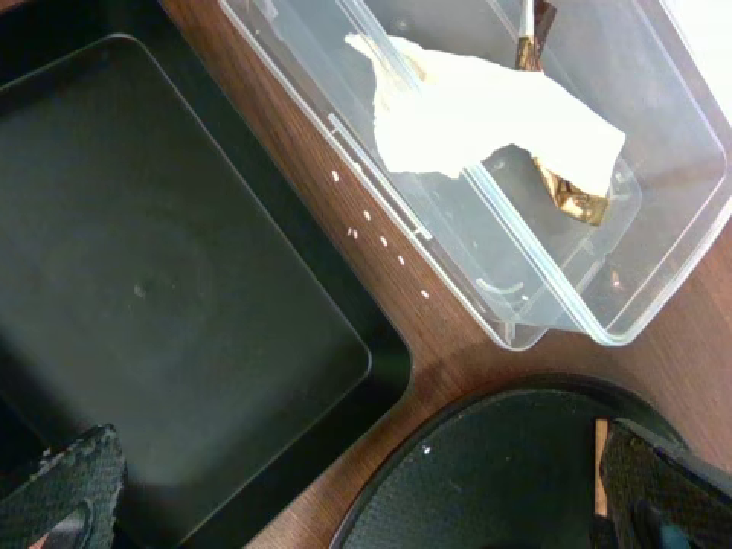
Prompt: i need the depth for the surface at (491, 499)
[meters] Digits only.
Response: 0.346

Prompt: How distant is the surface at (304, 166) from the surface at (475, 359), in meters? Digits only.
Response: 0.177

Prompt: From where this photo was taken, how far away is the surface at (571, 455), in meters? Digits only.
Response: 0.373

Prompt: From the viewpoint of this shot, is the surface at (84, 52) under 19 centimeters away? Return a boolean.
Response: false

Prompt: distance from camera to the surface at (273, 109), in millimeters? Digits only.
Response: 311

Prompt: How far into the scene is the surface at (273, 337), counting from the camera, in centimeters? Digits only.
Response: 30.0

